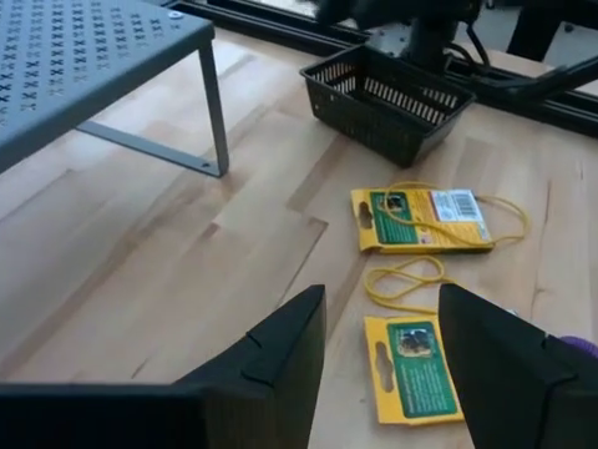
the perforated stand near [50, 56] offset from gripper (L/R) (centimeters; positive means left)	17.8
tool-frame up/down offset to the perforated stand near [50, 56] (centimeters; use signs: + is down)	-6.9
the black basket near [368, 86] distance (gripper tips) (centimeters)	42.1
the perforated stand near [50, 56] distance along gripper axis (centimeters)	14.7
